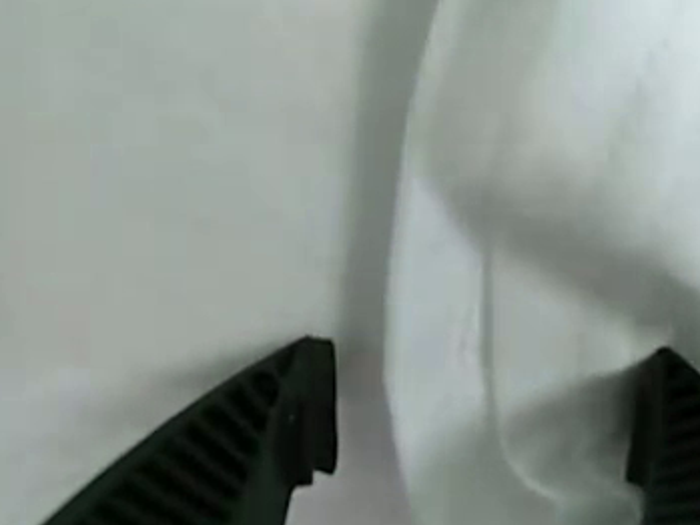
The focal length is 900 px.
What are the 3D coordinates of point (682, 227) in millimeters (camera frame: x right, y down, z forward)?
(40, -4, 109)

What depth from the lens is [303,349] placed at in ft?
0.40

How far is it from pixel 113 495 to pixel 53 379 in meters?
0.03

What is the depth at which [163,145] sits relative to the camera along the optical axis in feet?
0.37

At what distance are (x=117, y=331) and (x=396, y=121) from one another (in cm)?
4.6

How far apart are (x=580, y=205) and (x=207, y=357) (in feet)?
0.17

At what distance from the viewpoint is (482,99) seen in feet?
0.34

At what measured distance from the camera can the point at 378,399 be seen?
0.403 feet

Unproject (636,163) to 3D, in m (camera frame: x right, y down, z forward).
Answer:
(0.034, -0.012, 0.105)

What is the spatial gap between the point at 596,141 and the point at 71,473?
85 mm

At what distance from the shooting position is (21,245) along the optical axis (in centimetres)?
11.7

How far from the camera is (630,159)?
4.11 inches

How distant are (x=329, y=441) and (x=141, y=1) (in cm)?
6.3

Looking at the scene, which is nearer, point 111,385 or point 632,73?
point 632,73

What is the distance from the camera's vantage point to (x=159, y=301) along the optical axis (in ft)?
0.39

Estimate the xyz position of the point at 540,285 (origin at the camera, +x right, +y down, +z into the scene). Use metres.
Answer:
(0.025, 0.003, 0.116)

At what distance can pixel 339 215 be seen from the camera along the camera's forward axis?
0.378 ft

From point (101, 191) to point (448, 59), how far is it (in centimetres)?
4.6

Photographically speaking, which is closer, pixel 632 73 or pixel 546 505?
pixel 632 73

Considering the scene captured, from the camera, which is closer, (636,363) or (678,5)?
(678,5)

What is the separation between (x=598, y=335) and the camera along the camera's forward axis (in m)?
0.12
